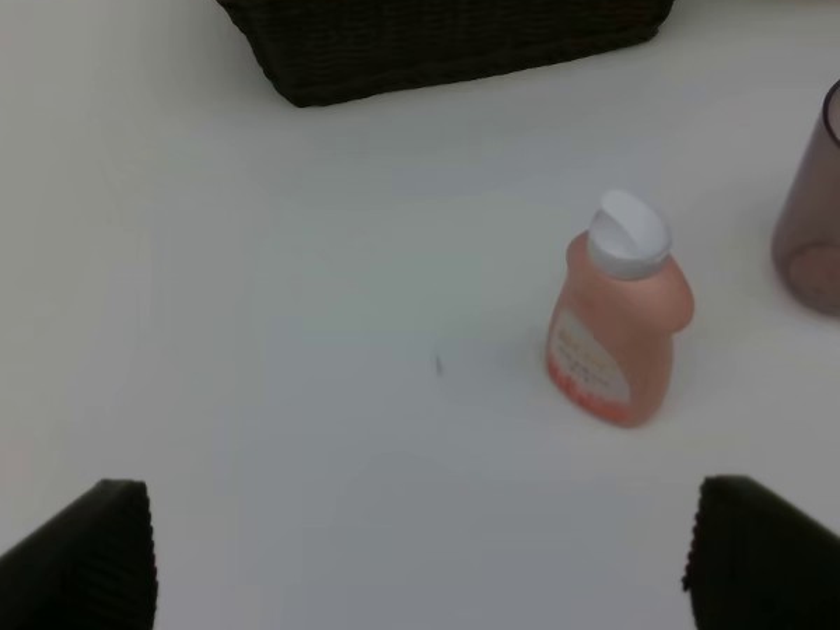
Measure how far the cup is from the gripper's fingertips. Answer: Approximately 301 millimetres
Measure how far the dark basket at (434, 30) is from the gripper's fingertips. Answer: Approximately 380 millimetres
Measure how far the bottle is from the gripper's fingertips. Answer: Approximately 210 millimetres
